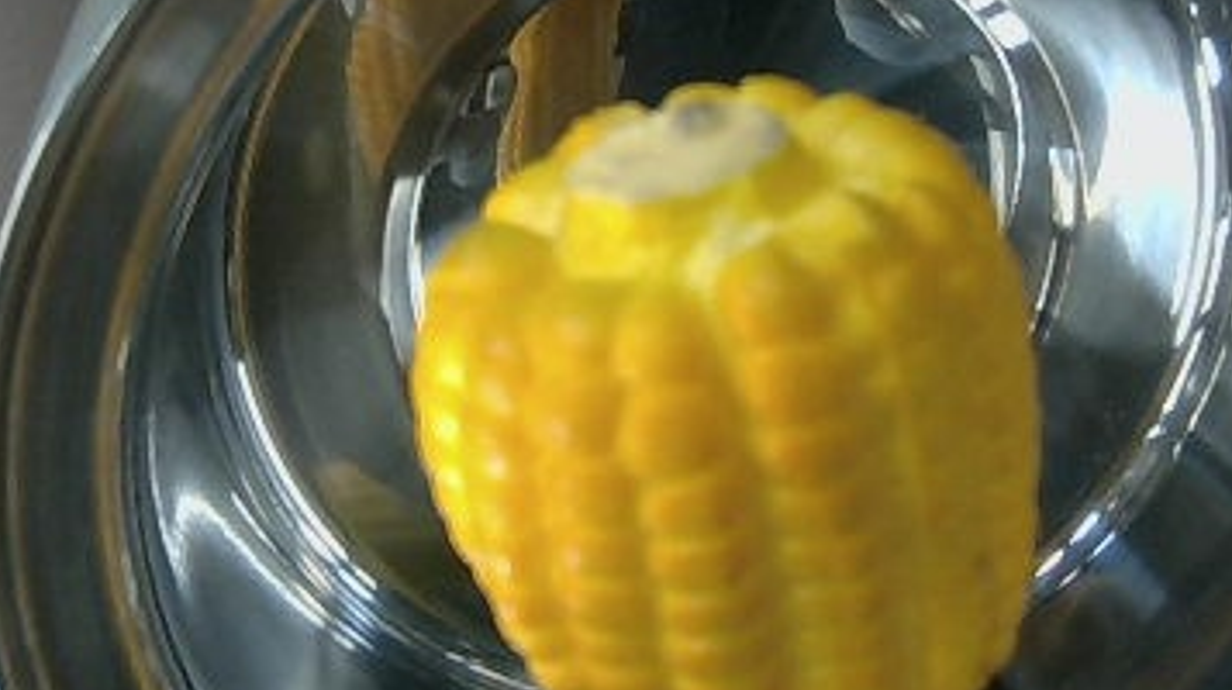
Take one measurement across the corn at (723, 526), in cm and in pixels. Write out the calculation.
Physical span ≈ 4.7 cm
Opposite edges: (450, 526), (1033, 526)
Span in the image = 1033 - 450 = 583 px
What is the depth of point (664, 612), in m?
0.116
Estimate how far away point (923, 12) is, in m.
0.299
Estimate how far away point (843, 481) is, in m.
0.115
